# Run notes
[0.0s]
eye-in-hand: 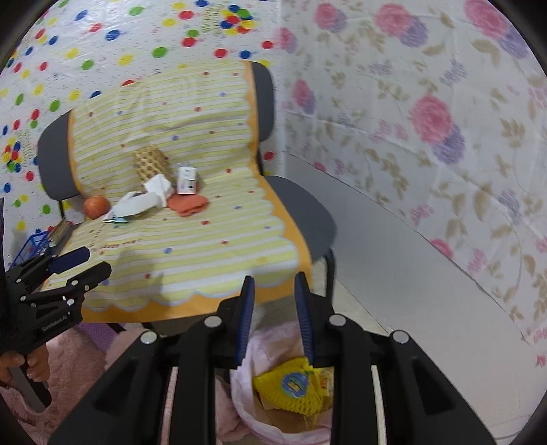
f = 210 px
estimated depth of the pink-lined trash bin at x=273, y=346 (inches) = 16.4
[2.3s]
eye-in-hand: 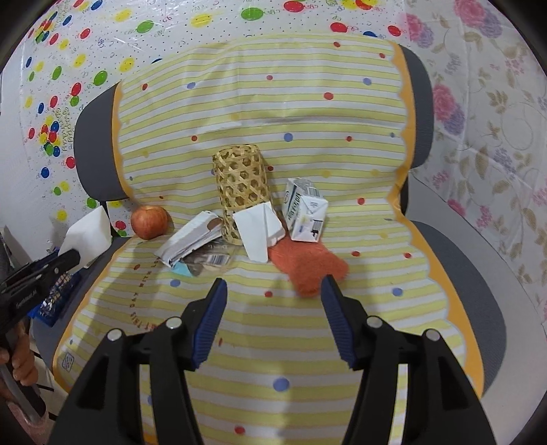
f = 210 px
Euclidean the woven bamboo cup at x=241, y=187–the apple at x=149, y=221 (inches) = 8.8
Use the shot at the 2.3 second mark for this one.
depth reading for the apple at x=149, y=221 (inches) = 14.2
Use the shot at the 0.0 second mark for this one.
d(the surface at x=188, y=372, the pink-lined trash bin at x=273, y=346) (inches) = 16.7
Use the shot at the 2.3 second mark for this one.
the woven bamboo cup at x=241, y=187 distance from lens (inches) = 10.7
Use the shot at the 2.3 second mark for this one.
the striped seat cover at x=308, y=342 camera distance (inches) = 7.4
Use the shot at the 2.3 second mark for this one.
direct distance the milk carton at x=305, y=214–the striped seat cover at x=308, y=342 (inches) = 6.3
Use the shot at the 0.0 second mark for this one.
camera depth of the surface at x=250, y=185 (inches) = 20.6
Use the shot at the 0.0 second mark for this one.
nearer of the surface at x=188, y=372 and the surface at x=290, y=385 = surface at x=188, y=372
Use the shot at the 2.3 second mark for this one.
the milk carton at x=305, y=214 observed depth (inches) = 10.9
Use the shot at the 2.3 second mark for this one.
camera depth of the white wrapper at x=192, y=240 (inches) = 12.0
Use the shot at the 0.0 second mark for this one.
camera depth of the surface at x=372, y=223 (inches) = 23.0
